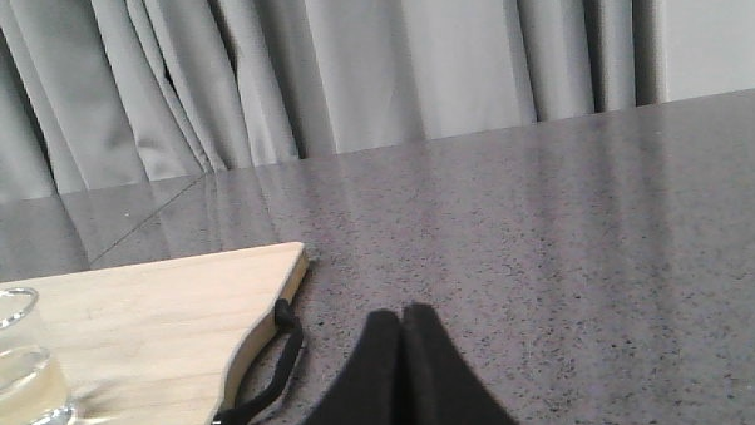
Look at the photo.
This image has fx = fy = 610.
**Question:** Along the line the hand is pointing, how far ahead of the fingertips does the black strap handle at <230, 423> lie?
**Answer:** 0.117m ahead.

**Question:** Wrist camera view: which way, up or down, to aim the gripper at the black strap handle at <230, 423>?
**Answer:** In the picture, down.

**Question:** In which lateral direction, left or right, does the black strap handle at <230, 423> sit relative to the gripper?
**Answer:** Left for the black strap handle at <230, 423>.

